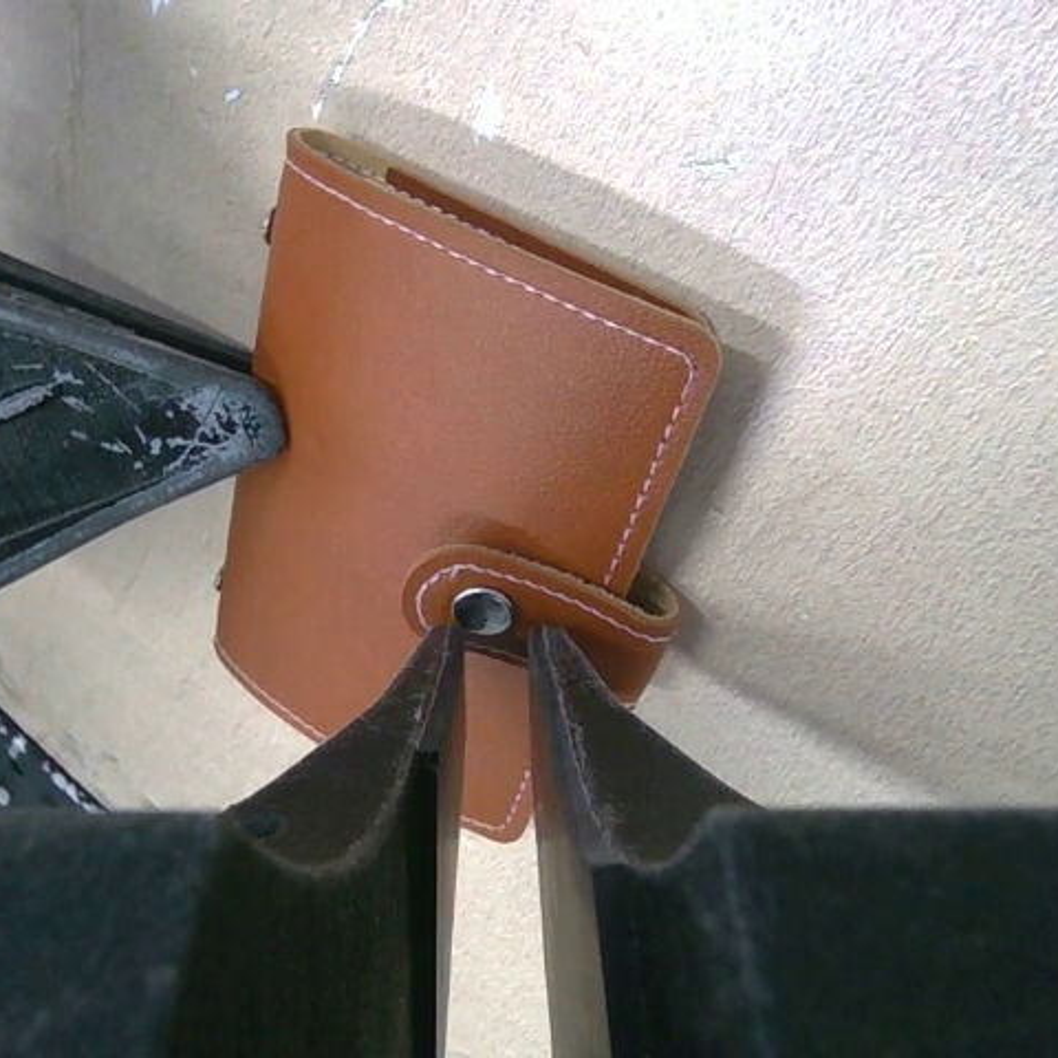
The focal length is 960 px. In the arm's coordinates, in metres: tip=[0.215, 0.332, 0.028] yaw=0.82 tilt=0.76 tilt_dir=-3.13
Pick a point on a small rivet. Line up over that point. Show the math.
Small rivet: at (483, 607)
Spot straight below the gripper: (560, 597)
Gap right in the image ≈ 0.000 m
Gap up in the image ≈ 0.006 m
Image right, in the arm's axes = (cos(yaw), sin(yaw)) = (cos(0.82), sin(0.82)) = (0.682, 0.731)
Image up, in the arm's axes = (-sin(yaw), cos(yaw)) = (-0.731, 0.682)
Move = gap right × image right + gap up × image up = 0.000 × (0.682, 0.731) + 0.006 × (-0.731, 0.682) = (-0.004, 0.004) m
Target = tip + move = (0.215, 0.332) + (-0.004, 0.004) = (0.211, 0.336) m
Length of the move = √((-0.004)² + 0.004²) = 0.006 m
Lined up before the move (within 0.02 m)? 0.006 < 0.02, so yes
